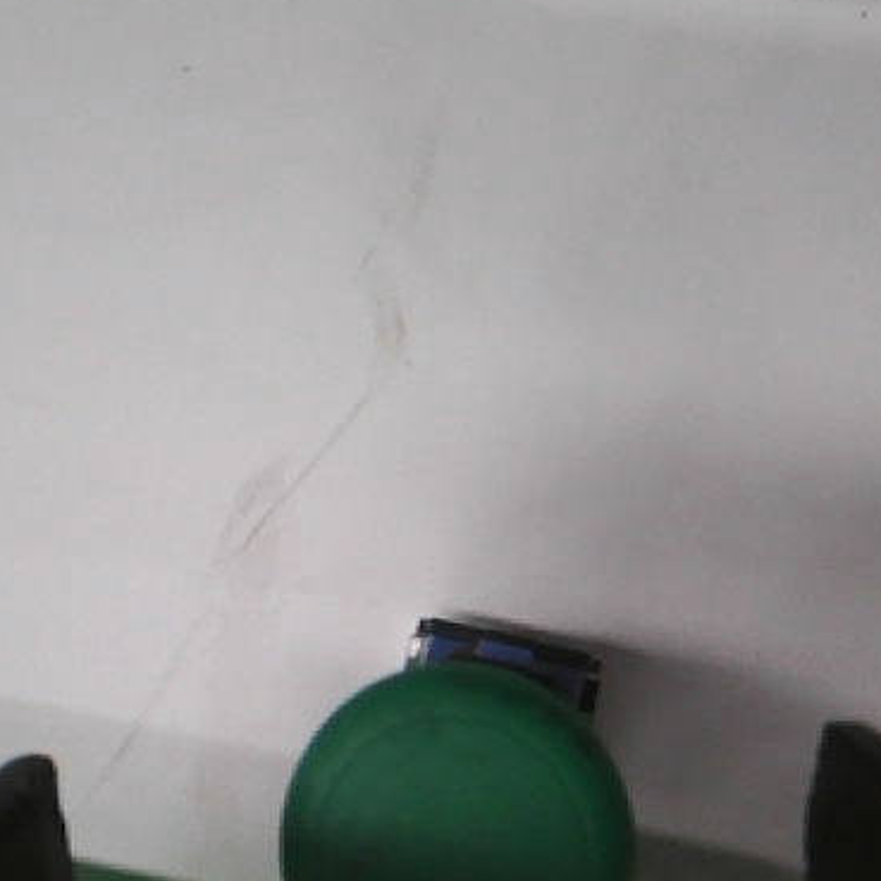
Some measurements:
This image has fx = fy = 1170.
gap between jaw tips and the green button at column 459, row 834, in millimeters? 11 mm.
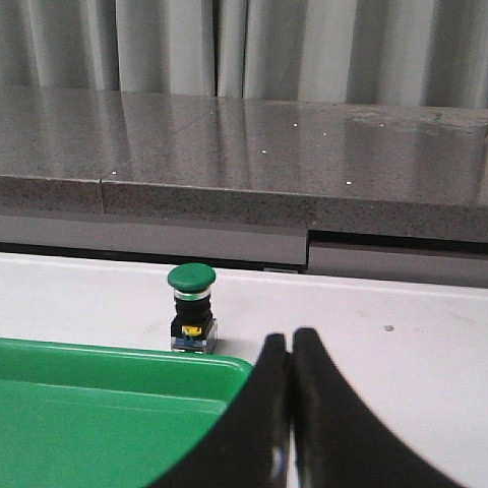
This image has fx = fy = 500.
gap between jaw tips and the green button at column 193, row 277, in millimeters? 288 mm.
